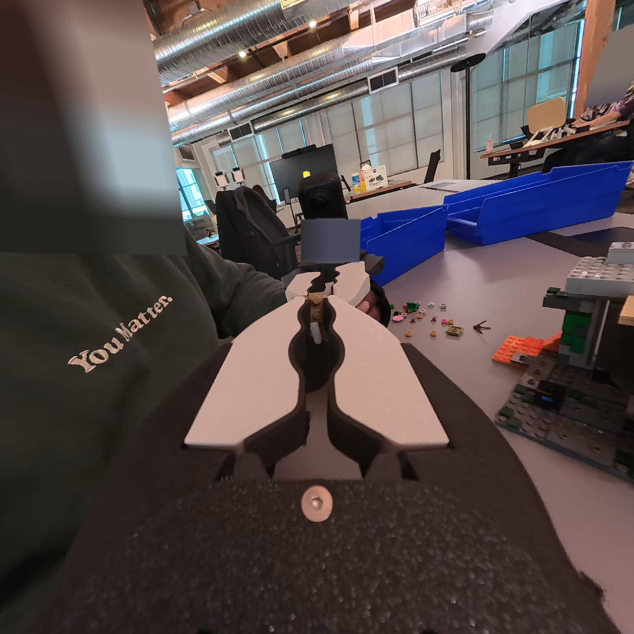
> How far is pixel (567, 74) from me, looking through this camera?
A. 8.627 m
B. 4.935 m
B. 4.935 m
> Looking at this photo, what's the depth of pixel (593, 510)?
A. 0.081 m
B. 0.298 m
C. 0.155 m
C. 0.155 m
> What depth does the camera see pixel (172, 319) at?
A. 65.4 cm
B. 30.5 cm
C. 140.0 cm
B. 30.5 cm
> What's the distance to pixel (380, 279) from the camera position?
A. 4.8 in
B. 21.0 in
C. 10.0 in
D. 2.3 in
B. 21.0 in
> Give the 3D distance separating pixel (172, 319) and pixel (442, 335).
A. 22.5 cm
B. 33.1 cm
B. 33.1 cm
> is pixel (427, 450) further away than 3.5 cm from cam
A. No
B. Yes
B. Yes
